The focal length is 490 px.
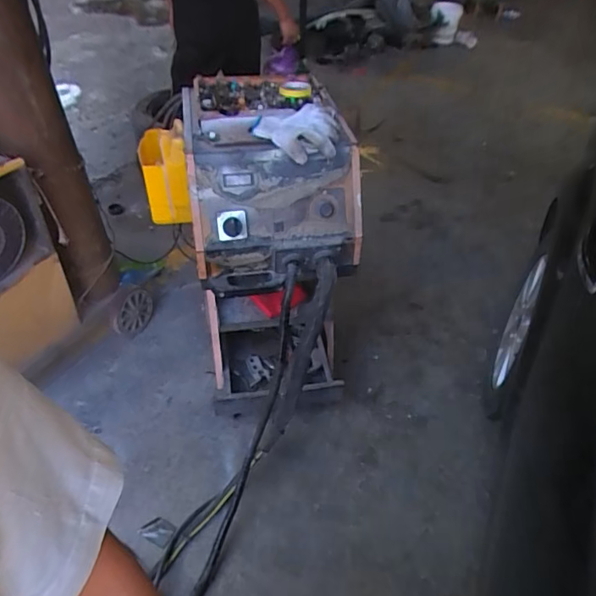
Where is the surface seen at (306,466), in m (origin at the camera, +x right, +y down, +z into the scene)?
(0.024, 0.494, 1.437)

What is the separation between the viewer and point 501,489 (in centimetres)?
134.5

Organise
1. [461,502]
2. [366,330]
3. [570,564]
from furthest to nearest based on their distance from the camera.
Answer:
1. [366,330]
2. [461,502]
3. [570,564]

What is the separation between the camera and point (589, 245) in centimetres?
87.8

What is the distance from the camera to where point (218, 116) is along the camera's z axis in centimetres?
104.1

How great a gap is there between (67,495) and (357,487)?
1.241 meters

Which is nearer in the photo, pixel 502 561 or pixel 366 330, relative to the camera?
pixel 502 561

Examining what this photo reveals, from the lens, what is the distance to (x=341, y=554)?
1281mm

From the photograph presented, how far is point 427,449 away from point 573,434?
0.394m

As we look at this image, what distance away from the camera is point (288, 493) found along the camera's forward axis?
1.377 m

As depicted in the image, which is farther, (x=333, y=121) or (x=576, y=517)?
(x=576, y=517)

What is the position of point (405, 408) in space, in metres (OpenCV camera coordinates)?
(0.344, 0.355, 1.572)

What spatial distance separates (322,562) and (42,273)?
1114 mm

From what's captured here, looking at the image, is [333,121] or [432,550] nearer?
[333,121]

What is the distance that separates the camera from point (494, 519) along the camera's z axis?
1303 mm

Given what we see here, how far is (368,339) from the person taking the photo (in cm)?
180.7

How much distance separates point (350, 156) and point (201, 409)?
36.30 inches

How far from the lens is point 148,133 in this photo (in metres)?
1.133

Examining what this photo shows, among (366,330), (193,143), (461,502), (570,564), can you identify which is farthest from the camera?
(366,330)

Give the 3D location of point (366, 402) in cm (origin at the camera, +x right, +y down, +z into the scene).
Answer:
(22.1, 33.9, 158.6)

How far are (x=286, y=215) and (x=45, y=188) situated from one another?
71.3 cm

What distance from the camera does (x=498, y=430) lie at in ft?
4.625

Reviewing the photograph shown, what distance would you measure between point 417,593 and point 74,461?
1.190m
